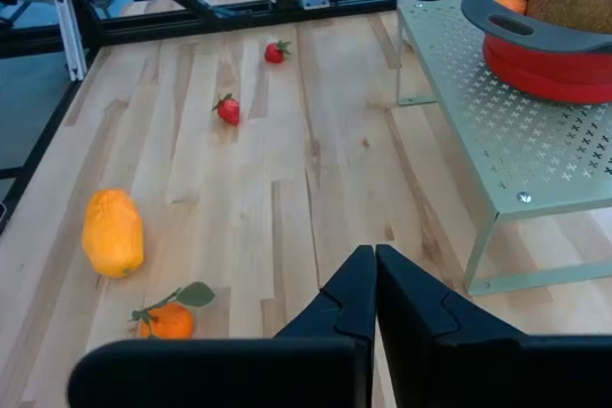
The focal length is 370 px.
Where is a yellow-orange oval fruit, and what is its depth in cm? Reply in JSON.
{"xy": [112, 238], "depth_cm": 36.6}
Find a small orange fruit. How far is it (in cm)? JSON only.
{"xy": [172, 321], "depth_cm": 32.4}
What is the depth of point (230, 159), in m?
0.486
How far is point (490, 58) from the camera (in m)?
0.329
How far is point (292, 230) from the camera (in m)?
0.411
